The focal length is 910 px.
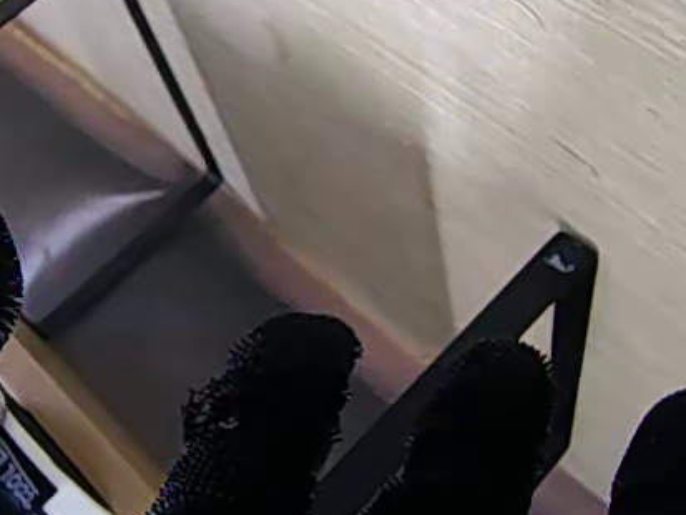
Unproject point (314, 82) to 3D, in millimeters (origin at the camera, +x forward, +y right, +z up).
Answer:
(365, -12, 71)

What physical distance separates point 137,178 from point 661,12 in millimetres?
458

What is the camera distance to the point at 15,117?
0.631m

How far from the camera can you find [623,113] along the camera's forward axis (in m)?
0.233

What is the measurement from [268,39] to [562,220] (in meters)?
0.146

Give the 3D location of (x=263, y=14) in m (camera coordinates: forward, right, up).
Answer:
(0.358, -0.032, 0.097)

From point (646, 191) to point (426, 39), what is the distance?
0.262 feet

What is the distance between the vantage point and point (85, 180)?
602 millimetres

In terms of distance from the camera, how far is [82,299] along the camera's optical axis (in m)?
0.566

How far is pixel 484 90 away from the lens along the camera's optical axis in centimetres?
27.5

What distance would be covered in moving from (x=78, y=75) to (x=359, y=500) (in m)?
0.476

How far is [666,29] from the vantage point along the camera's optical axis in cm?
19.9

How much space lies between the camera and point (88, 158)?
2.007 feet

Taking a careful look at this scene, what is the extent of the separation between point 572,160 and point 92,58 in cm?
44.6

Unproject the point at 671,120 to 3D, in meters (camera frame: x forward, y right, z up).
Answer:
(0.220, 0.078, 0.033)

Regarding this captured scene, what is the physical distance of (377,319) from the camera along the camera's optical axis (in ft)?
1.790

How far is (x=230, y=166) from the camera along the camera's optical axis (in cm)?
55.7
